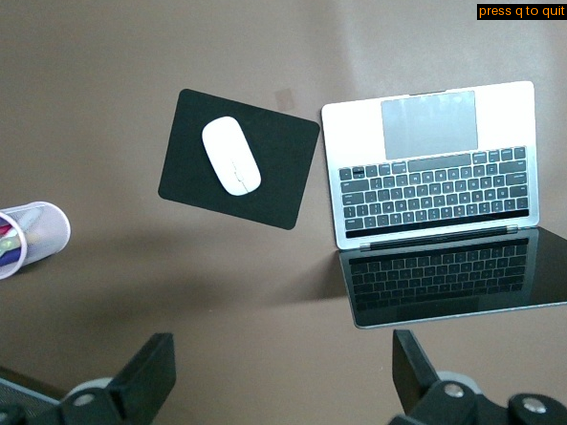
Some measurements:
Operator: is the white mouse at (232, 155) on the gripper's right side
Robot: no
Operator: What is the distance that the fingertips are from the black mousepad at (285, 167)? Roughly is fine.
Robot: 390 mm
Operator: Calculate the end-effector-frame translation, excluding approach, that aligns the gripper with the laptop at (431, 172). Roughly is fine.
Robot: right 185 mm; up 69 mm
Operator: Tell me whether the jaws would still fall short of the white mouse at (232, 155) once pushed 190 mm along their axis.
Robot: yes
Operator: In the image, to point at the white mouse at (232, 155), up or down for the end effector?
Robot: up
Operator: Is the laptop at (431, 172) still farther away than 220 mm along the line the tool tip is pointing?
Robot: yes
